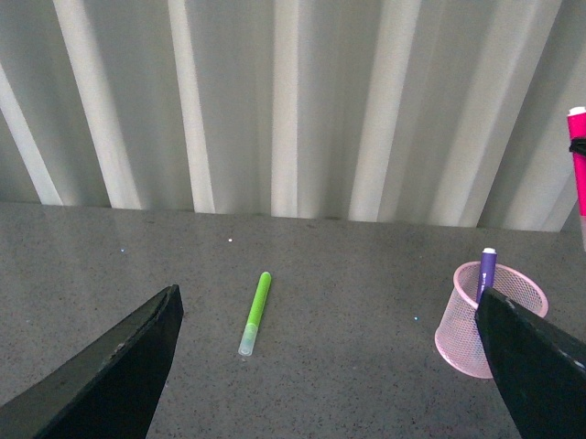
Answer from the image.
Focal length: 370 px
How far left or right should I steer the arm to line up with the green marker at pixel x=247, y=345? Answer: Left: 60 mm.
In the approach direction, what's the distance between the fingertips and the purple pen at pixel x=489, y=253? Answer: 254 mm.
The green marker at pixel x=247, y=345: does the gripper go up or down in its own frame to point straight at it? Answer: Down.
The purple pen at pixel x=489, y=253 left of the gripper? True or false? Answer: False.
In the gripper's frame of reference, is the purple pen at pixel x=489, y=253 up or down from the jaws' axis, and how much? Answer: Down: 160 mm.
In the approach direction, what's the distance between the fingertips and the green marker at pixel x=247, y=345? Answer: 216 mm.
